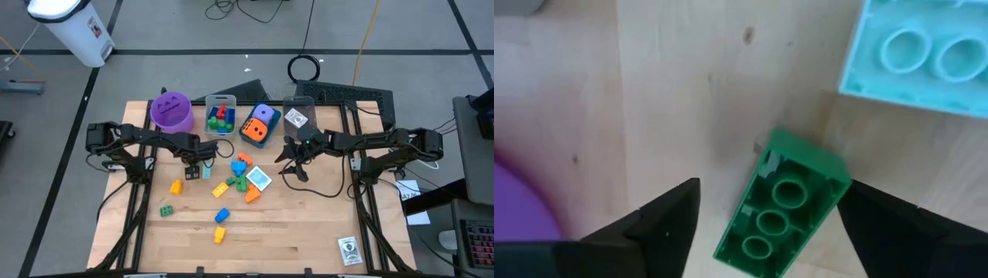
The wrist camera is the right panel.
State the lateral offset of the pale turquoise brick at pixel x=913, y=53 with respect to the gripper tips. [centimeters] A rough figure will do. right 4
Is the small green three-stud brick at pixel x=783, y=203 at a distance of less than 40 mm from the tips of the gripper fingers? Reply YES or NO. YES
